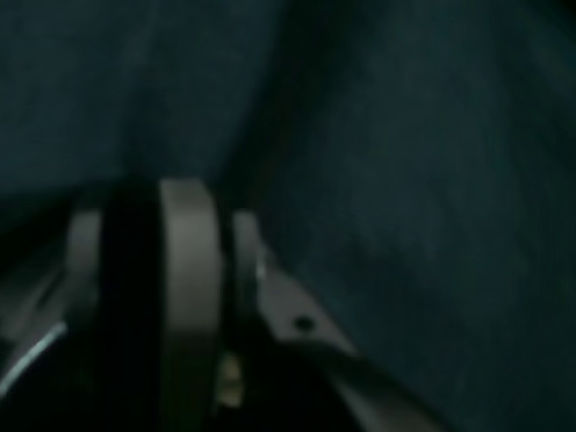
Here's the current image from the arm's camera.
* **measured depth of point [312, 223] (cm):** 14
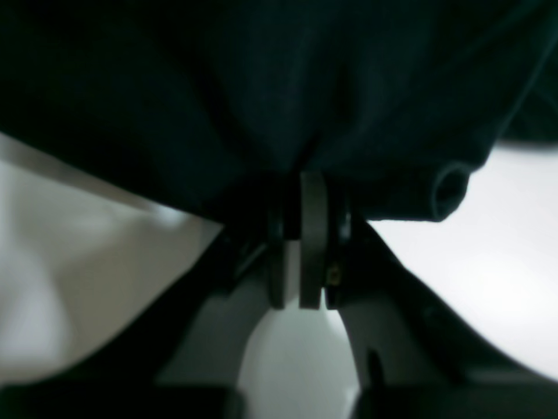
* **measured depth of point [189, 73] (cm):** 13
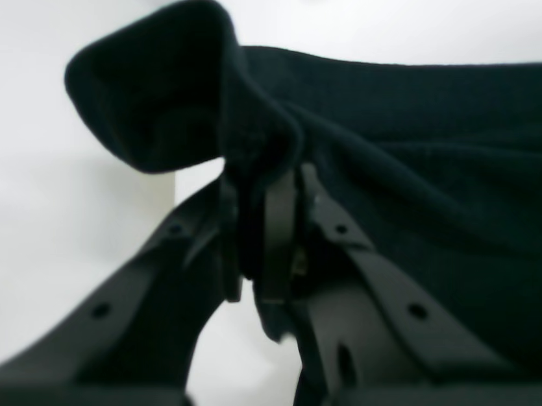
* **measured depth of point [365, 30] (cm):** 40
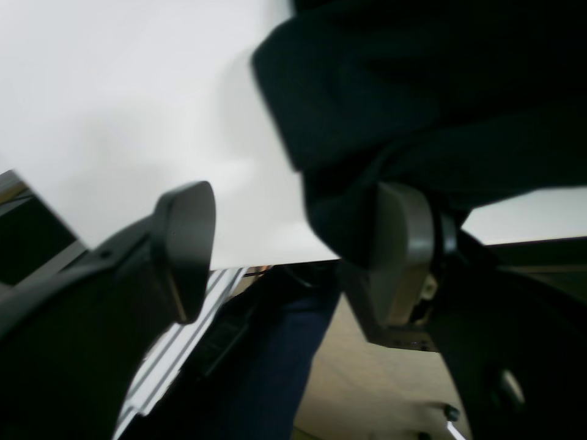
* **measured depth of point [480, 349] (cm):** 7
